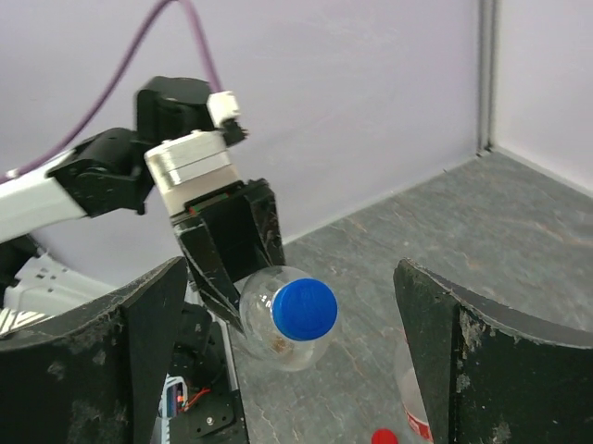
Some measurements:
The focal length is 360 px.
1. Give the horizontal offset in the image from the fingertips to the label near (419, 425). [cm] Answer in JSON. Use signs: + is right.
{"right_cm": 13.5}
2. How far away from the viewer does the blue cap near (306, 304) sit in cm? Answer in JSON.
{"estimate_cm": 17.7}
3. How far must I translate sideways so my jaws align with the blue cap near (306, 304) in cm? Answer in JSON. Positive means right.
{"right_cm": 0.8}
